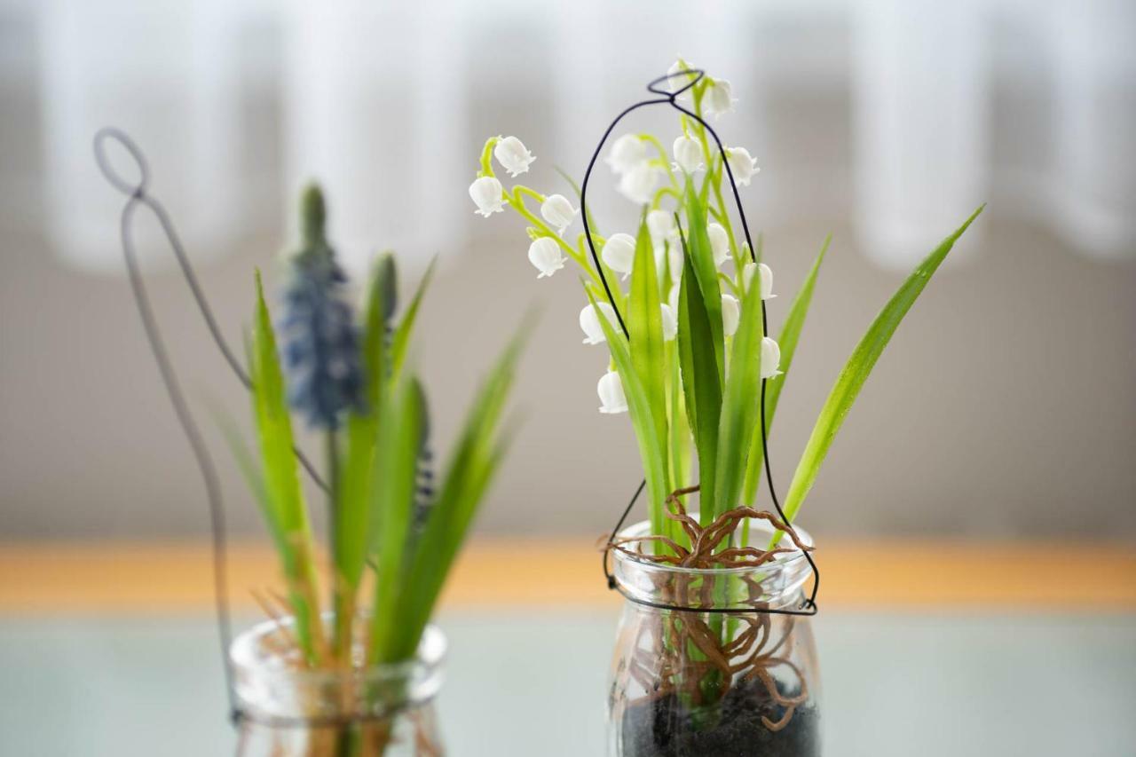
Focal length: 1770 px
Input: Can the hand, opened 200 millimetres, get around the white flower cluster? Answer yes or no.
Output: Yes
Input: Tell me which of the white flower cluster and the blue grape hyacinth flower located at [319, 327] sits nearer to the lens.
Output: blue grape hyacinth flower
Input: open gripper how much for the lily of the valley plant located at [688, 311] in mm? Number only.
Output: 118
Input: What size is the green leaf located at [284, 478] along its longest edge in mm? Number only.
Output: 104
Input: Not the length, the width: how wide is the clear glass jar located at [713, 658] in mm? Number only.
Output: 57
